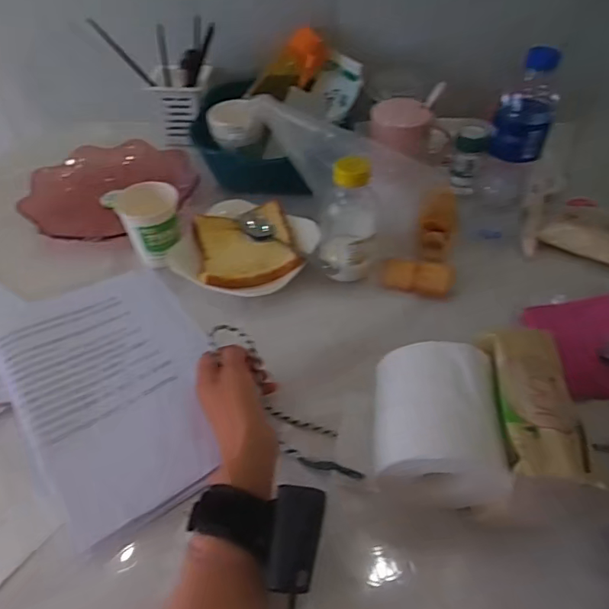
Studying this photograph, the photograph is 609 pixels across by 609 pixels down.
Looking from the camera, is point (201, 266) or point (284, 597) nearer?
point (284, 597)

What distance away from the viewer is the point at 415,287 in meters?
0.61

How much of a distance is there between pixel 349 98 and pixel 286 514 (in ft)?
1.92

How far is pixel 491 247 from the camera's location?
0.65 metres

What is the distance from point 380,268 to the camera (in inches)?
24.96

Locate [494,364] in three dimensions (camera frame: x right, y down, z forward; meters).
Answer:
(0.153, 0.048, 0.412)

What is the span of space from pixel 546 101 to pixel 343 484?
17.18 inches

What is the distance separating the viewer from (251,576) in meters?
0.35

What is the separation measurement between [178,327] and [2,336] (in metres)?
0.18

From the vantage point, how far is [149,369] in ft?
1.73

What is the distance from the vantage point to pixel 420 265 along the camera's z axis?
620 millimetres

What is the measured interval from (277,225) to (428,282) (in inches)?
8.03

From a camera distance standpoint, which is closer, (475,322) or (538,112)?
(538,112)

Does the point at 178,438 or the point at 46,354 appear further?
the point at 46,354

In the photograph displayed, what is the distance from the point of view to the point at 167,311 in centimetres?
58.1

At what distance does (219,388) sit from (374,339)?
0.715ft

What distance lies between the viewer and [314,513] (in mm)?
362

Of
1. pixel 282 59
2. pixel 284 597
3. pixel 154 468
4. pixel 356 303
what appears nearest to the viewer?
pixel 284 597

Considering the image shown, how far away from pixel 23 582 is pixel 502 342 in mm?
424

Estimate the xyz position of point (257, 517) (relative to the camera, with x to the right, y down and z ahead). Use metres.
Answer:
(-0.035, 0.157, 0.367)

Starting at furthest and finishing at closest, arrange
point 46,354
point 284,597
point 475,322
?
point 475,322
point 46,354
point 284,597

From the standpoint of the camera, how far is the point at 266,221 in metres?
0.64

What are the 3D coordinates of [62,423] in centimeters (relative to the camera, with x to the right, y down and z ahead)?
(-23.0, 11.3, 46.9)
